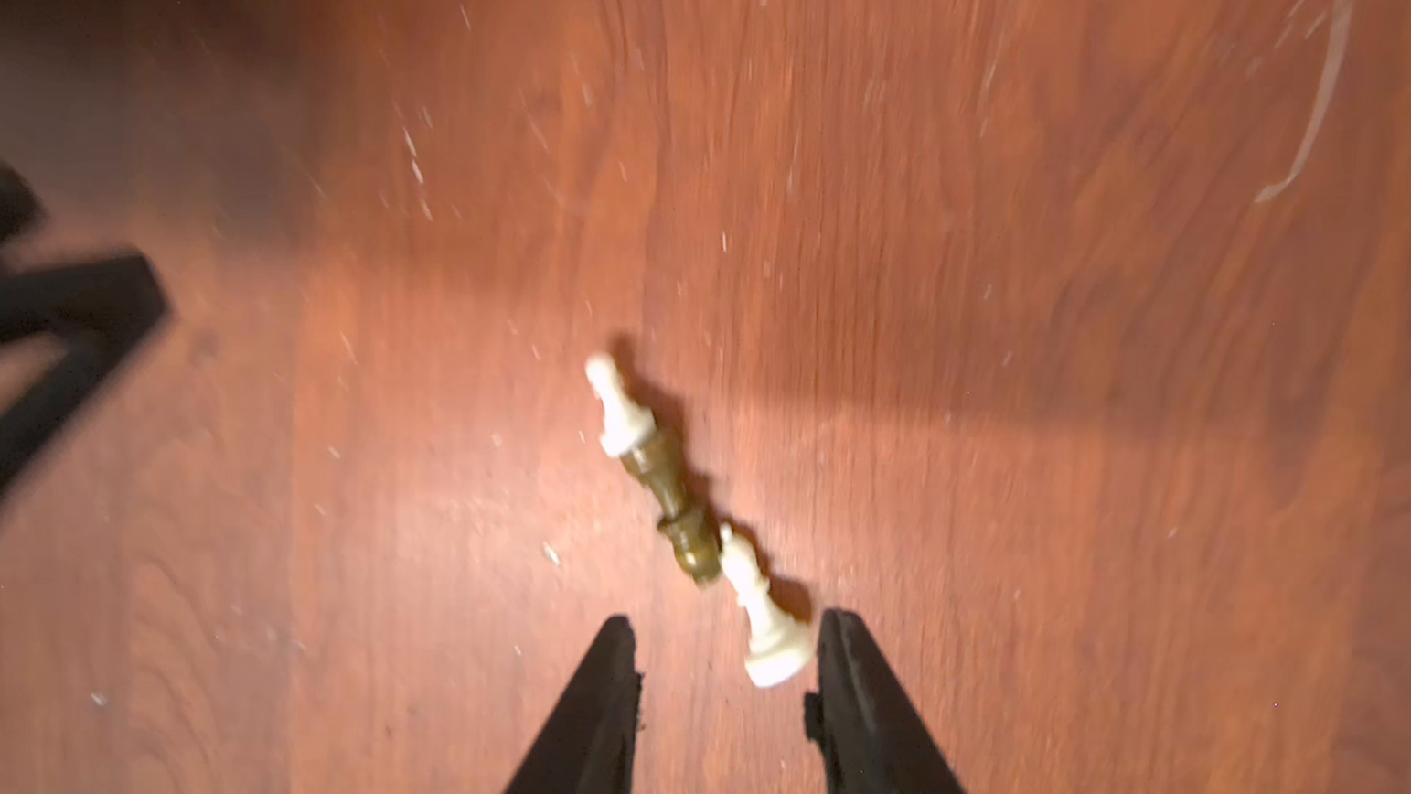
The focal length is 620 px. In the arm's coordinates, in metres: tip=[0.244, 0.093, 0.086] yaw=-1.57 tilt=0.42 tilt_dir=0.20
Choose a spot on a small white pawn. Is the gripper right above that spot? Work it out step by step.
Small white pawn: at (781, 642)
Where the gripper would land: (767, 483)
Error right in the image ≈ 0.004 m
Error up in the image ≈ -0.042 m
Image right, in the arm's axes = (cos(yaw), sin(yaw)) = (cos(-1.57), sin(-1.57)) = (0.001, -1.000)
Image up, in the arm's axes = (-sin(yaw), cos(yaw)) = (1.000, 0.001)
Move = error right × image right + error up × image up = 0.004 × (0.001, -1.000) + (-0.042) × (1.000, 0.001) = (-0.042, -0.004) m
Target = tip + move = (0.244, 0.093) + (-0.042, -0.004) = (0.202, 0.089) m
Distance to move = √((-0.042)² + (-0.004)²) = 0.042 m
Lined up (within 0.02 m)? 0.042 ≥ 0.02, so no
